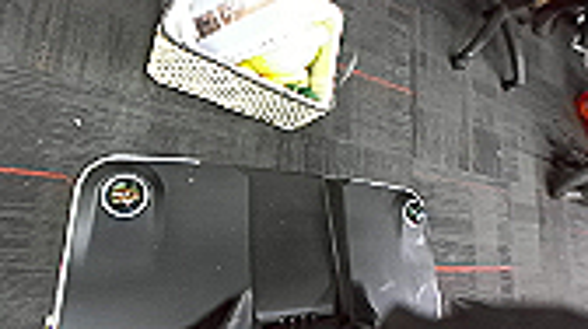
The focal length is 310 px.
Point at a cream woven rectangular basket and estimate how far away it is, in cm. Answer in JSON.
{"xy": [183, 68], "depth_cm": 62.9}
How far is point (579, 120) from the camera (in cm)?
195.5
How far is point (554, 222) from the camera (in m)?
1.612
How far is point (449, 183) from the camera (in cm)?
120.3
